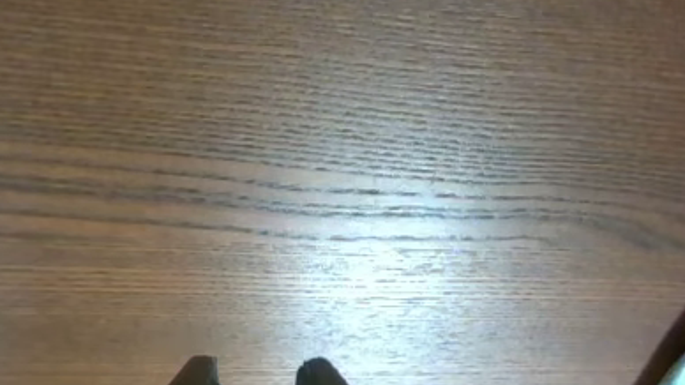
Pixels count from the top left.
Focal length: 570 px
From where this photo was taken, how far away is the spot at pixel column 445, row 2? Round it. approximately 7 inches
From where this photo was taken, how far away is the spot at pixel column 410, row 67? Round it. approximately 7 inches
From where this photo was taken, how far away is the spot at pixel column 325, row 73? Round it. approximately 7 inches
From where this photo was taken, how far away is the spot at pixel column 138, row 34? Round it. approximately 6 inches
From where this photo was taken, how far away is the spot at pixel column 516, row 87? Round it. approximately 8 inches
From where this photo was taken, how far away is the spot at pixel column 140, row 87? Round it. approximately 7 inches
